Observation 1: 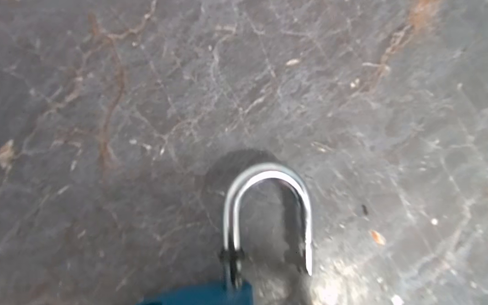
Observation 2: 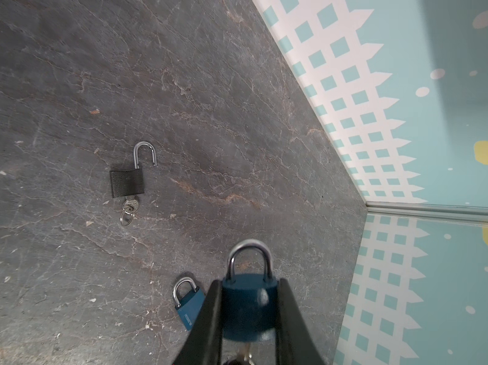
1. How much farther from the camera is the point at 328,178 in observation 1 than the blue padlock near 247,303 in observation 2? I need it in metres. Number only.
0.032
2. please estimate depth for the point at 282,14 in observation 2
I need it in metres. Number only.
0.404
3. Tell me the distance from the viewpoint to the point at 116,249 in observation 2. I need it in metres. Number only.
0.235
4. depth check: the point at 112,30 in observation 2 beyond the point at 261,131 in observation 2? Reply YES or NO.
NO
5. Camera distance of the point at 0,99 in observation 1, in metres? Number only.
0.090
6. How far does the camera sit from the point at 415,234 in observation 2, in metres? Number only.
0.625
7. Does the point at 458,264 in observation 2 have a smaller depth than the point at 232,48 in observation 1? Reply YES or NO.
NO
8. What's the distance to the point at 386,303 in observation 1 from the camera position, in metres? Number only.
0.117
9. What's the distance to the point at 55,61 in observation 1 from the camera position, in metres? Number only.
0.094
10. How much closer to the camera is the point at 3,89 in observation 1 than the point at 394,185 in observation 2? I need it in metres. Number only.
0.540
